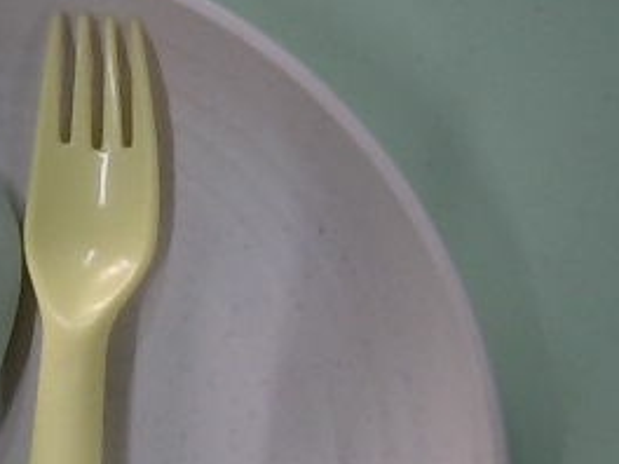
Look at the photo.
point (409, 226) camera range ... 18.8 centimetres.
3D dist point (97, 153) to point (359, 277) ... 5.3 centimetres.
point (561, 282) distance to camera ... 21.2 centimetres.
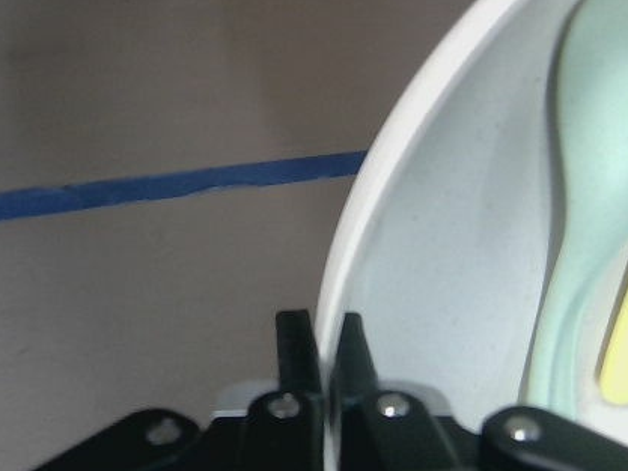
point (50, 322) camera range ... 24.9 centimetres.
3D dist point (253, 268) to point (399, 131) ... 15.5 centimetres.
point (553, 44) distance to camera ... 15.7 centimetres.
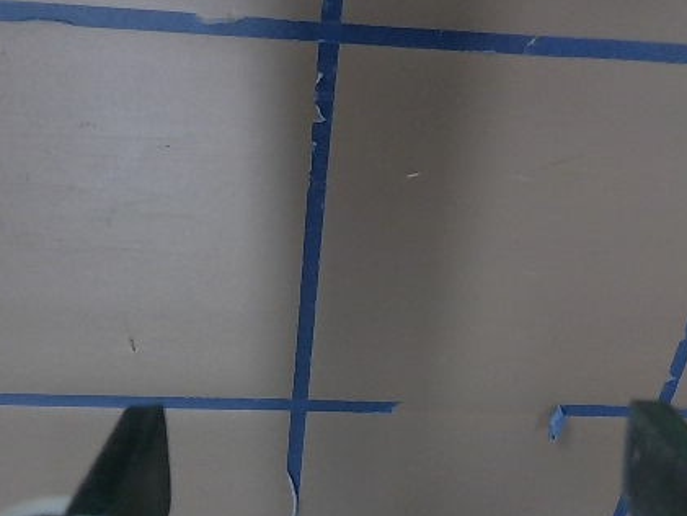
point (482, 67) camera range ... 37.5 centimetres.
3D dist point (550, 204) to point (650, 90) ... 7.7 centimetres.
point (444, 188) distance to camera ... 40.9 centimetres.
